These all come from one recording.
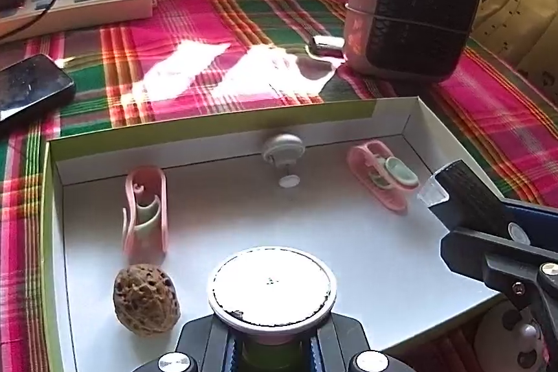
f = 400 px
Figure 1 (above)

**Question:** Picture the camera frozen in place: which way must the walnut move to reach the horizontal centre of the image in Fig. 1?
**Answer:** Right

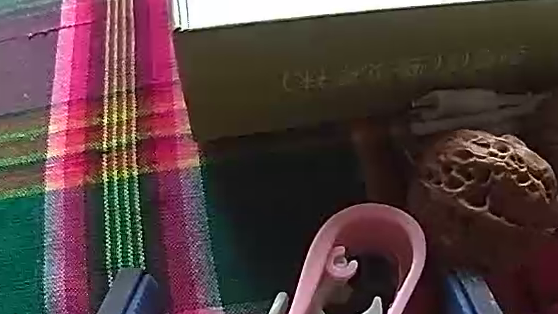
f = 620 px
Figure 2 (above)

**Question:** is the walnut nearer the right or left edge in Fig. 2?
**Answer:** Right

